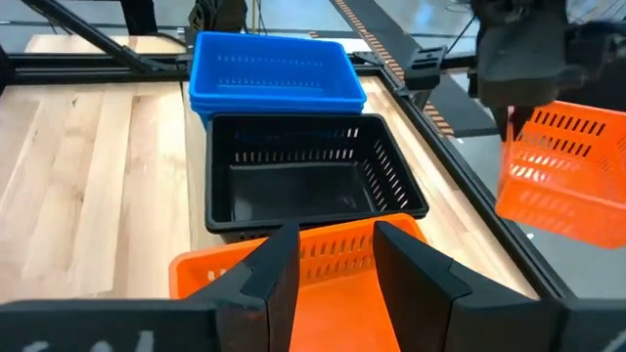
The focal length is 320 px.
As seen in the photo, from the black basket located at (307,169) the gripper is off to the right.
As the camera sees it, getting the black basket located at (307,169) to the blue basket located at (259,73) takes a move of 6 cm left, 11 cm up and 5 cm forward.
